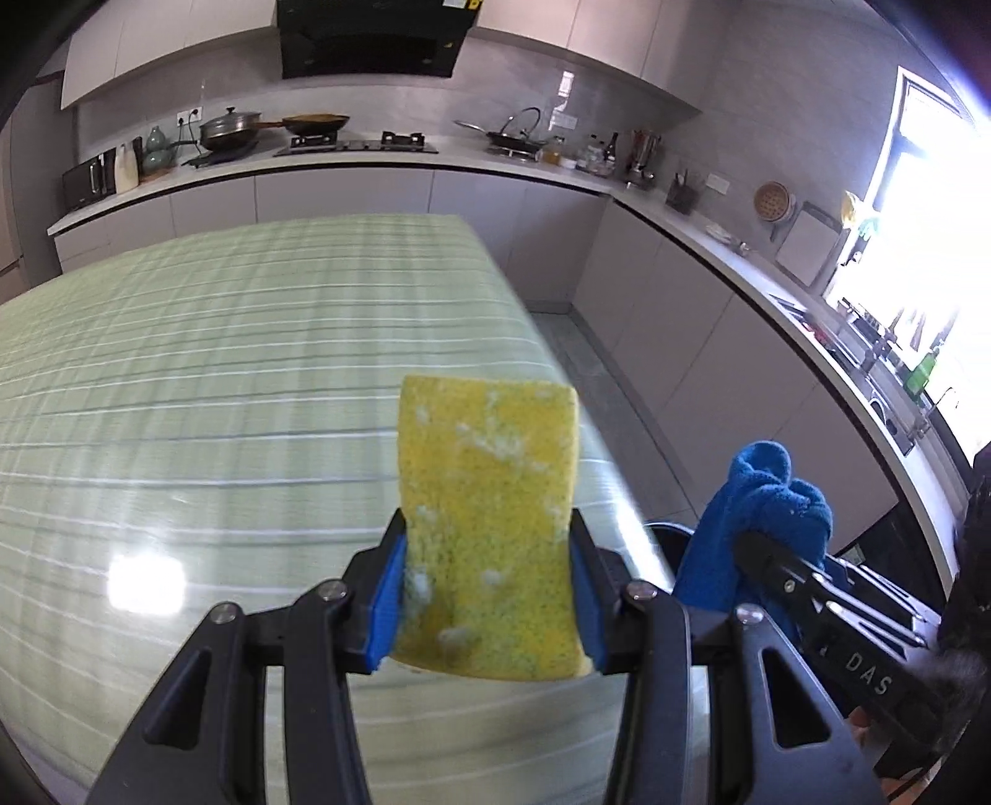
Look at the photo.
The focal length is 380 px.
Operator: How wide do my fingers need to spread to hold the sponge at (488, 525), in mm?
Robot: 48 mm
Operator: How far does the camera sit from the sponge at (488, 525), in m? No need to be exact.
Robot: 0.11 m
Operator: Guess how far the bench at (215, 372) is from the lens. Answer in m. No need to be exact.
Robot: 0.24 m
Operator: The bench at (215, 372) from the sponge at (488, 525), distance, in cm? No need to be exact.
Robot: 26 cm
